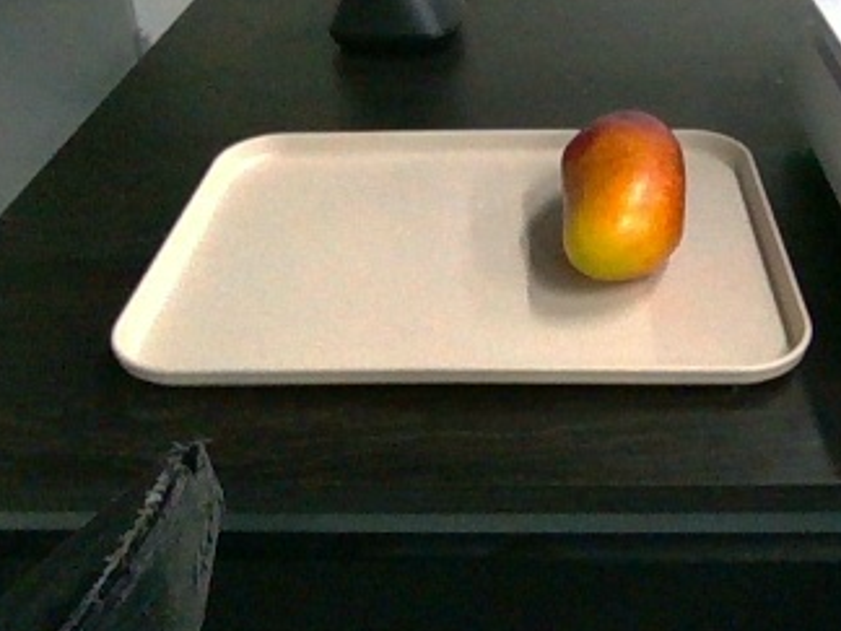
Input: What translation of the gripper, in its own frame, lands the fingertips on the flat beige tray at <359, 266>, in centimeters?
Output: 9.5 left, 20.8 down, 35.5 forward
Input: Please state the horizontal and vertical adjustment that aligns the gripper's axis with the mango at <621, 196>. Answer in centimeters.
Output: 3.0 right, 16.0 down
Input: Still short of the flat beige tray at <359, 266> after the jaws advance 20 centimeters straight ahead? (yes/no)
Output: yes
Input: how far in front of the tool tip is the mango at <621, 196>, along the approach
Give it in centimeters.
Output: 33.8
